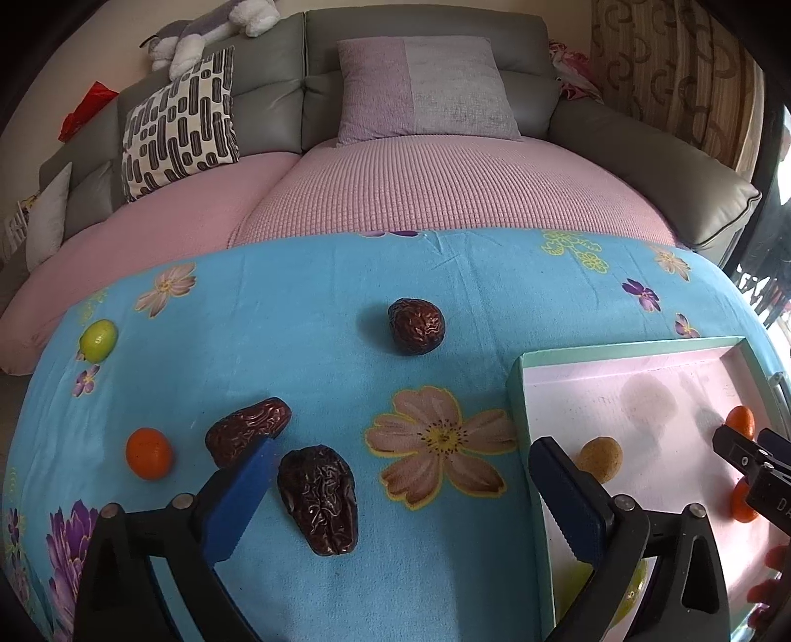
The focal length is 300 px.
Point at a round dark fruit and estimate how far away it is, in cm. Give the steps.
Position in the image: (416, 319)
Edge pixels: (390, 326), (445, 326)
Span in the image = 445 - 390 = 55 px
True span ≈ 3.4 cm
Distance = focal length · true span / span in the image = 300 · 3.4 / 55 = 18.5 cm
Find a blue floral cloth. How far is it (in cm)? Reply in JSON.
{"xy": [218, 333], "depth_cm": 21.1}
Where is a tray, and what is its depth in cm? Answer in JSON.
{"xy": [660, 397], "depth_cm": 15.9}
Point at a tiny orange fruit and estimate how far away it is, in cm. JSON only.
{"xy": [149, 453], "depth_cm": 13.1}
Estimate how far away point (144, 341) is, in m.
0.209
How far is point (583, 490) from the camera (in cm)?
7.0
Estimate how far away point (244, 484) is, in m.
0.079
